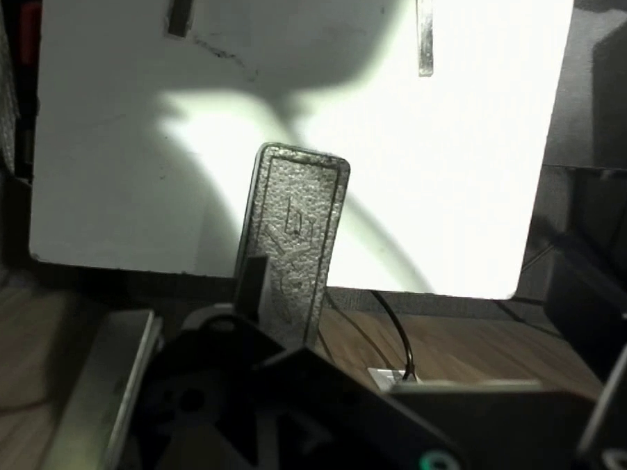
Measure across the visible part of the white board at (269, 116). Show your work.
Actual span: about 29.4 cm
Edges: (39, 98), (545, 139)
Span in pixels = sqrt((545 - 39)^2 + (139 - 98)^2) = 508 px
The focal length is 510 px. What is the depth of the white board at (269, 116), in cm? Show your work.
Depth = focal length * actual span / span in pixels = 510 * 29.4 / 508 = 29.5 cm
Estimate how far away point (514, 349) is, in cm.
109.7
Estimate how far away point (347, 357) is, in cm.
93.5
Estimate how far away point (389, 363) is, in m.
0.929
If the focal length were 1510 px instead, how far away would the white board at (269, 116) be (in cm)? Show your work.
Depth = focal length * actual span / span in pixels = 1510 * 29.4 / 508 = 87.4 cm
